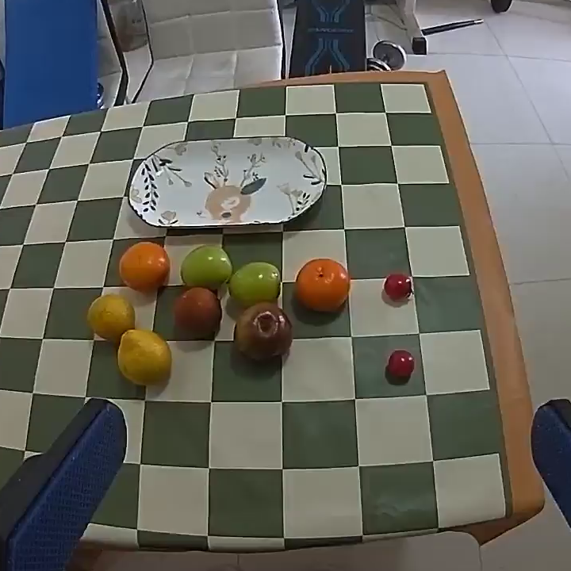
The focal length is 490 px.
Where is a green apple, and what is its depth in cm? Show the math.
Position in the image: (254, 284)
Edge pixels: (229, 288), (280, 278)
Size in the image = √((280 - 229)² + (288 - 278)²) = 52 px
Real size ≈ 5.9 cm
Depth = focal length × real size / size in the image = 490 × 5.9 / 52 = 55.6 cm
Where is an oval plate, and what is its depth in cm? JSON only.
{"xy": [262, 180], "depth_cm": 67.2}
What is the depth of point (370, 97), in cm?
77.5
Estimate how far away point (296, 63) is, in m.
1.744
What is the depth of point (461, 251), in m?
0.619
